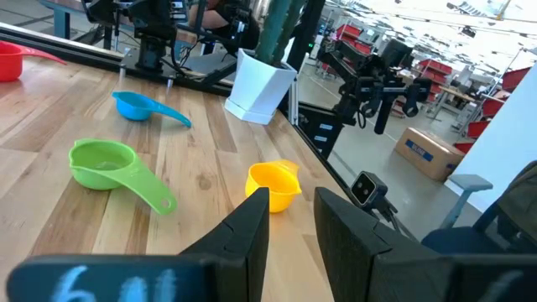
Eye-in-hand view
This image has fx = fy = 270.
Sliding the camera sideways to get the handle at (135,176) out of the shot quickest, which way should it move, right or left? Right.
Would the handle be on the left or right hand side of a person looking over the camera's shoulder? Left.
